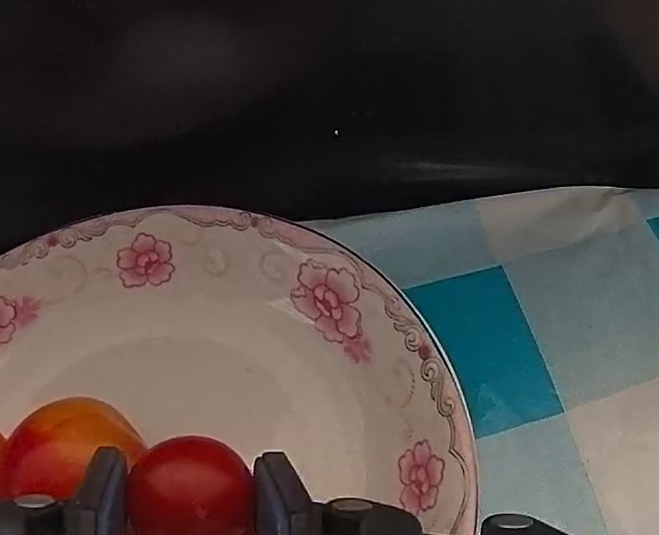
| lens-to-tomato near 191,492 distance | 127mm. |
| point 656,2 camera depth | 194mm. |
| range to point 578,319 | 223mm. |
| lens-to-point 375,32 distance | 199mm. |
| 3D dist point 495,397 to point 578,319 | 38mm. |
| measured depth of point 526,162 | 244mm. |
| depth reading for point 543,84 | 217mm. |
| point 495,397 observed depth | 211mm. |
